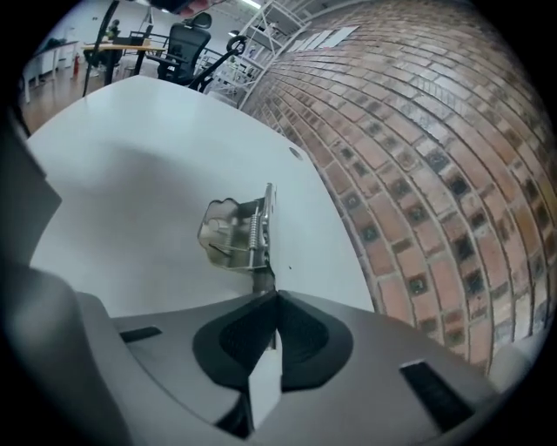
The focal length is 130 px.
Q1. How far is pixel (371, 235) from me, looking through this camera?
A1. roughly 11 inches

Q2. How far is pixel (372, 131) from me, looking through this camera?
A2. roughly 11 inches

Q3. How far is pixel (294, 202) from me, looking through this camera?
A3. roughly 9 inches

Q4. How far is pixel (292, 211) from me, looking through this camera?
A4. roughly 8 inches

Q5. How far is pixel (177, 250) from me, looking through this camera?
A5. roughly 3 inches

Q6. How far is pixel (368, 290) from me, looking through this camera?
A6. roughly 9 inches

